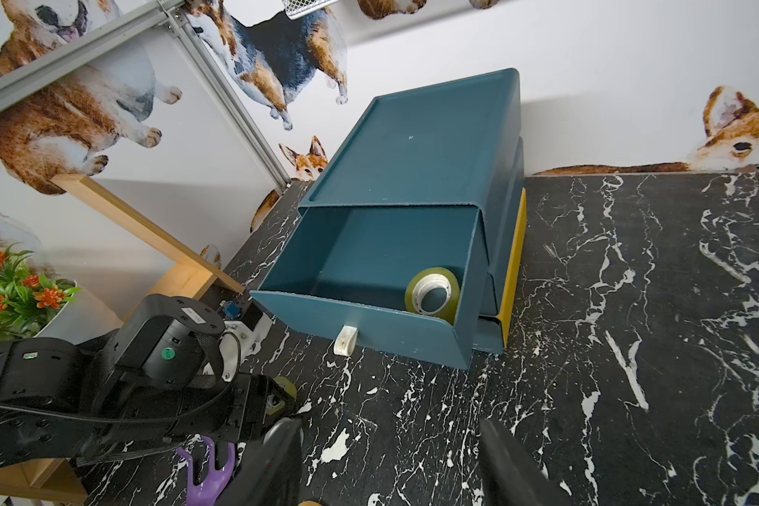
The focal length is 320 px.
(1) Is the gripper to the left of the yellow-green tape roll in the image?
Solution: yes
(2) If the gripper moves 0.09 metres in the direction it points, is it still short of the yellow-green tape roll, or not?
Solution: yes
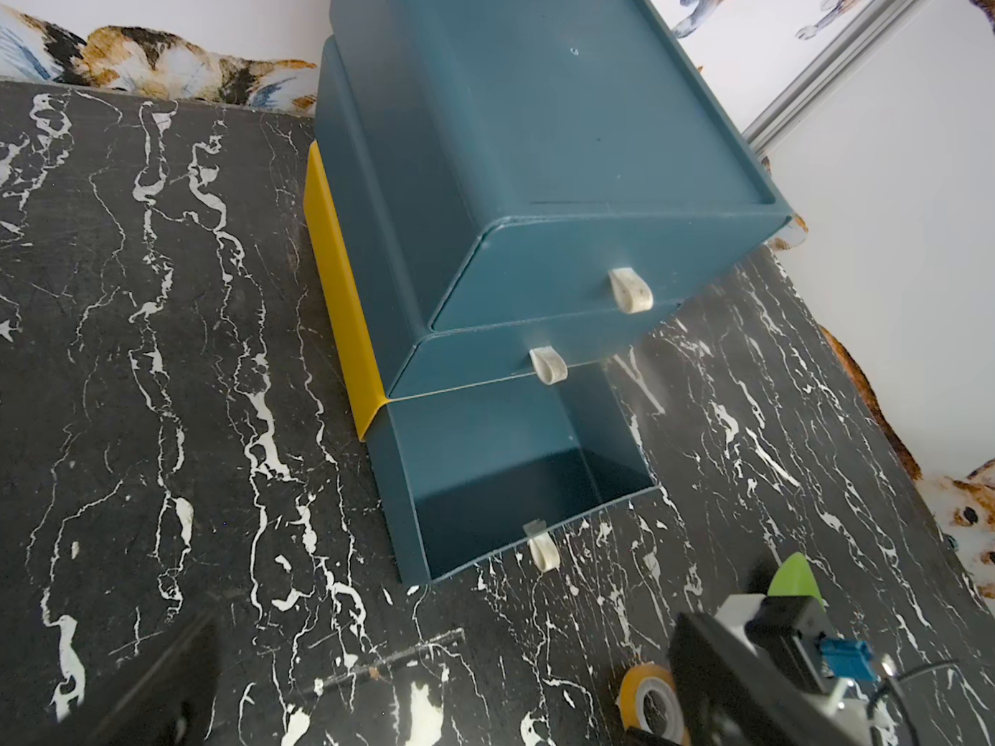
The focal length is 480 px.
(3) Is the gripper to the left of the bottom drawer at <500, 455> in the image?
Solution: yes
(4) If the gripper moves 0.13 metres in the direction it points, is it still short of the bottom drawer at <500, 455>, or not?
Solution: yes
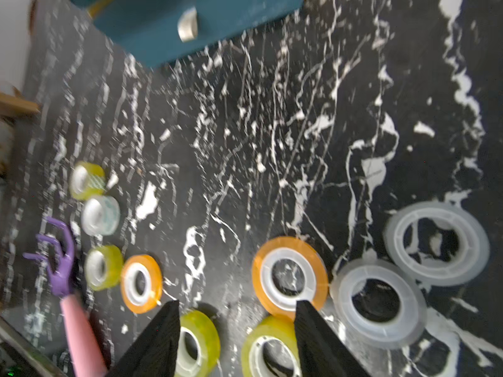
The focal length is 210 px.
(5) Is the gripper to the left of the yellow-green tape roll at <103, 267> in the image?
Solution: no
(6) If the gripper moves 0.19 metres in the direction it points, is it still short of the yellow-green tape roll at <103, 267>, or not?
Solution: no
